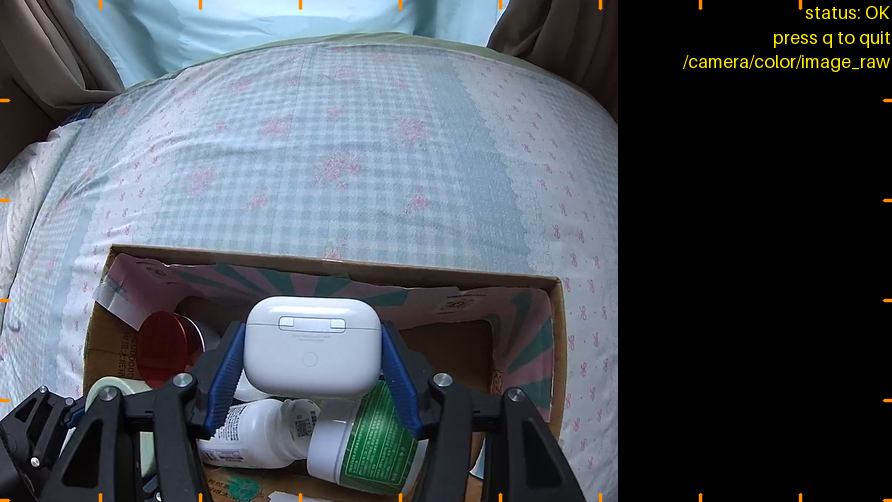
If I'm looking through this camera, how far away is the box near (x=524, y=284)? about 0.113 meters
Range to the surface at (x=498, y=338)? about 0.165 meters
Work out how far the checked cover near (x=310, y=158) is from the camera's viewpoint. about 0.286 meters
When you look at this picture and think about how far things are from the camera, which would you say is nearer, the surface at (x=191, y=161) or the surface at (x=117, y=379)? the surface at (x=117, y=379)
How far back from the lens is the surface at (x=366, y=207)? about 0.250 meters
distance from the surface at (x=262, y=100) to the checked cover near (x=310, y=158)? about 0.161 meters
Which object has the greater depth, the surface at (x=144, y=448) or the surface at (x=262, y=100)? the surface at (x=262, y=100)
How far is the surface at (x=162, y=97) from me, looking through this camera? about 0.442 meters
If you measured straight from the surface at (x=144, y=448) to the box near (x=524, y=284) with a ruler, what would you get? about 0.233 meters
